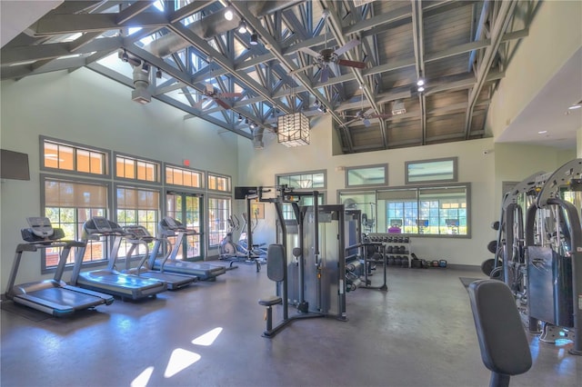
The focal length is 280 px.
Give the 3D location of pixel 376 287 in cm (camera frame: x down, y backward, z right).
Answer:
(202, -598, 184)

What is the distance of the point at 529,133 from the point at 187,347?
8.24m

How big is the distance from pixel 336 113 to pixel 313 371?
751cm

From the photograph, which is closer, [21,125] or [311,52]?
[311,52]

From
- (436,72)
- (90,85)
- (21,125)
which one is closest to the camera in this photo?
(21,125)

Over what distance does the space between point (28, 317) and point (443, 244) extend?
9.69 meters

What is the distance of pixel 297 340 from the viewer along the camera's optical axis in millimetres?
3545

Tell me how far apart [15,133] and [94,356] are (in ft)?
15.6

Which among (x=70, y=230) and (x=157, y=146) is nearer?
(x=70, y=230)

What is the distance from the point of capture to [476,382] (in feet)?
8.70

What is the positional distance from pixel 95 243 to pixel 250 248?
194 inches

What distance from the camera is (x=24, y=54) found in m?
4.38

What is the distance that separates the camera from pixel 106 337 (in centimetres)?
364

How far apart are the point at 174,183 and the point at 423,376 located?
8196 millimetres

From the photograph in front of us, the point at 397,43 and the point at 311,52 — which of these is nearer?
the point at 311,52

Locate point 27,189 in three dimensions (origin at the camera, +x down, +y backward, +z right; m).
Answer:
(-0.08, -5.47, -5.17)

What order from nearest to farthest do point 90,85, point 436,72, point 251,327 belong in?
1. point 251,327
2. point 90,85
3. point 436,72

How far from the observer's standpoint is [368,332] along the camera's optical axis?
12.3 ft

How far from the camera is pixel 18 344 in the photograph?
11.3 feet

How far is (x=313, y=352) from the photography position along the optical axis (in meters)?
3.23

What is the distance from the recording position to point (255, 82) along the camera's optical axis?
22.8ft

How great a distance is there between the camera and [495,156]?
7664mm

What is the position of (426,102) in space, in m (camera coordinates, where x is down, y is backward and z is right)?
(-3.05, -9.30, 4.53)
